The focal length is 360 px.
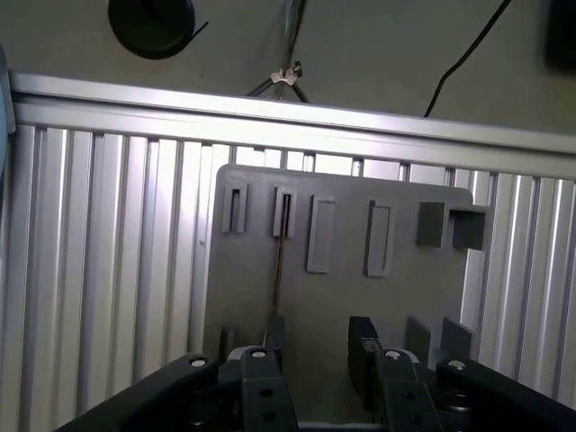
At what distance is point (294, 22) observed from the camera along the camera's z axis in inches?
42.16

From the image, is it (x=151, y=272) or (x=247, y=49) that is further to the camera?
(x=247, y=49)

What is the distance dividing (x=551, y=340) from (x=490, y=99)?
42.25 inches

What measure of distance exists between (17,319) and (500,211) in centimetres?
39.2

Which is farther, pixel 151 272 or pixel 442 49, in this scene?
pixel 442 49

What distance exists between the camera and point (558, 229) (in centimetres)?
30.7

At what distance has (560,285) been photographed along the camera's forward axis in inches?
12.17

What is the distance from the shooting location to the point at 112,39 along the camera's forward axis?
3.351ft

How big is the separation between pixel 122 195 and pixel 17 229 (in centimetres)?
7.9

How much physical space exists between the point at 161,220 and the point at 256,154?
3.50 inches

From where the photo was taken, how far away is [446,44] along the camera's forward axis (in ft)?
3.681

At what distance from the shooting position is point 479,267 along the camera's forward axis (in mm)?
300

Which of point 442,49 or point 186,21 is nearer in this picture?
point 186,21

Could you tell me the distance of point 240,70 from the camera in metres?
1.059

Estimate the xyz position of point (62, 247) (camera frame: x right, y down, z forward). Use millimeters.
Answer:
(-168, 20, 263)

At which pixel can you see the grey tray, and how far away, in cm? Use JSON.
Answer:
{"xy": [343, 297], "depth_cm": 28.0}

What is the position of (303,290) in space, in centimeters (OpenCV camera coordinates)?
(1.2, 5.4, 27.6)

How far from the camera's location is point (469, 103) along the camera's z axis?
1.147 m
